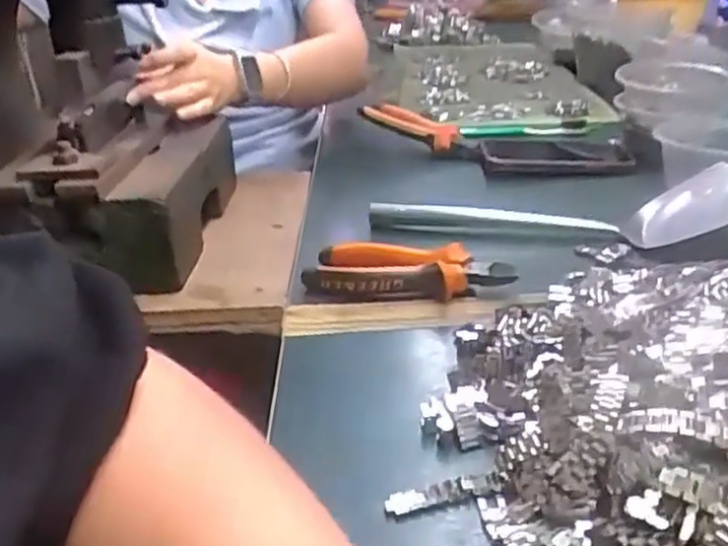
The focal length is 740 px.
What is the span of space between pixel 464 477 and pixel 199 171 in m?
0.409

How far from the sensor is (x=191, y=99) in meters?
0.716

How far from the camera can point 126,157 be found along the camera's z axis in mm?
596

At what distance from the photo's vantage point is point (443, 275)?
524 millimetres

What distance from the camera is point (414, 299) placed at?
528 millimetres

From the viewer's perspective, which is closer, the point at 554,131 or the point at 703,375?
the point at 703,375

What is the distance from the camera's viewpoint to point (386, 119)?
90.7cm

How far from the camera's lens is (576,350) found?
1.321ft

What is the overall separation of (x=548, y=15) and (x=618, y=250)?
45.43 inches

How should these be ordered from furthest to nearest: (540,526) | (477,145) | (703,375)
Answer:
1. (477,145)
2. (703,375)
3. (540,526)

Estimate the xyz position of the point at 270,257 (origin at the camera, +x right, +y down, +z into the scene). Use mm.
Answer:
(-79, -13, 626)

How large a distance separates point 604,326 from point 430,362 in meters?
0.108

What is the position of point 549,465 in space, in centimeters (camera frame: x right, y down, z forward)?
(8.3, 8.7, 32.7)

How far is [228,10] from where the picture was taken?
3.710ft

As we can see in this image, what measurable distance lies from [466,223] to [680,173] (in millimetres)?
198

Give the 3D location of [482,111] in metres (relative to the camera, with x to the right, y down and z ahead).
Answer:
(0.161, -0.219, 0.995)

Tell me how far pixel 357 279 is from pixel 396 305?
0.111 feet

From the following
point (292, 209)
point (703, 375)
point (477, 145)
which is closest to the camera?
point (703, 375)

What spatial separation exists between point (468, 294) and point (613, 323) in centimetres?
12.7

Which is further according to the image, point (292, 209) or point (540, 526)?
point (292, 209)

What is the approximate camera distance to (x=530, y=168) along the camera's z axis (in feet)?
2.553

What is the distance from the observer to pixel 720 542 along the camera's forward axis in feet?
0.934

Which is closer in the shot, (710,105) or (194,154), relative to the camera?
(194,154)
